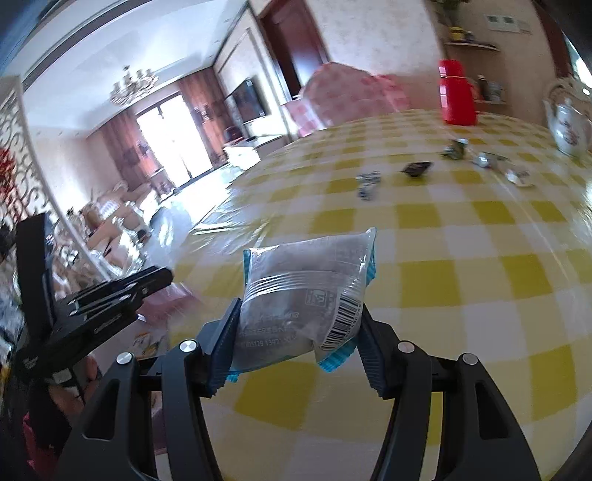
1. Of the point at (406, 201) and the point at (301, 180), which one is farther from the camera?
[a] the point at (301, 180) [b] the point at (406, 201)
a
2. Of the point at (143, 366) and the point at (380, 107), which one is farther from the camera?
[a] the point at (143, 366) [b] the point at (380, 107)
b
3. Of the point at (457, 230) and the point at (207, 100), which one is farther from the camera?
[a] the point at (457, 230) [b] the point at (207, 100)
b
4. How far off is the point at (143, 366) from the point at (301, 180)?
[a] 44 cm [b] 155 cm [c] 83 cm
a
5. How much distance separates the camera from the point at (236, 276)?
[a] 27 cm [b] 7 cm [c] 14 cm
a
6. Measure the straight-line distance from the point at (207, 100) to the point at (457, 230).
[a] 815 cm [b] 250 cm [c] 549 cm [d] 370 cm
c
